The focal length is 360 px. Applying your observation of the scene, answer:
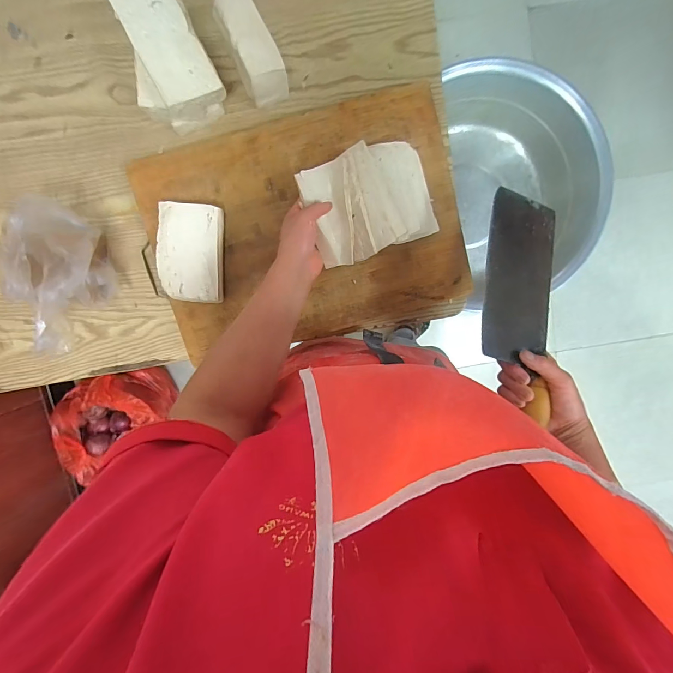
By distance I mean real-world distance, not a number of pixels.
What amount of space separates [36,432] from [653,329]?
6.948ft

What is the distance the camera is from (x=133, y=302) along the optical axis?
574 millimetres

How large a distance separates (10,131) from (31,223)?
258mm

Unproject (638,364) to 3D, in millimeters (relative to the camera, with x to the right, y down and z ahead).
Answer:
(1144, 106, 1348)

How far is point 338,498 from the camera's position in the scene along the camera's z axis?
17.0cm

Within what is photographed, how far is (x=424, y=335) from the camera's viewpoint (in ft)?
4.172

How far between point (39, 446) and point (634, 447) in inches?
83.64

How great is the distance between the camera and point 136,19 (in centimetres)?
42.7

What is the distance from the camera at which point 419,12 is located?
53.3 cm

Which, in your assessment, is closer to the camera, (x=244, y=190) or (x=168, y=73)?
(x=168, y=73)

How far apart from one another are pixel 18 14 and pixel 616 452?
208.9cm

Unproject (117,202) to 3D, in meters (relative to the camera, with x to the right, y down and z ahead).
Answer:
(-0.342, -0.210, 0.557)

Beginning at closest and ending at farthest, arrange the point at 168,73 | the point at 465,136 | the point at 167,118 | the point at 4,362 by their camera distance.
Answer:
1. the point at 168,73
2. the point at 167,118
3. the point at 4,362
4. the point at 465,136

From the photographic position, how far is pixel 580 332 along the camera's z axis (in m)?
1.351

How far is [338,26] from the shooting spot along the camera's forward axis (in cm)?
53.9

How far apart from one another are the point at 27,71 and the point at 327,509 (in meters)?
0.756

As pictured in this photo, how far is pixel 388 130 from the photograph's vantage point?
530 millimetres

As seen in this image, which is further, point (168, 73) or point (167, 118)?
point (167, 118)

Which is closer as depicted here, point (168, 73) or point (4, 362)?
point (168, 73)

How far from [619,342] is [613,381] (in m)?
0.159

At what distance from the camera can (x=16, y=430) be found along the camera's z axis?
1.036m

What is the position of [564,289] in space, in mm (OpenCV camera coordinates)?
(844, -173, 1321)

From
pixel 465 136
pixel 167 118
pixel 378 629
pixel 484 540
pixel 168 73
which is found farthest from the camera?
pixel 465 136
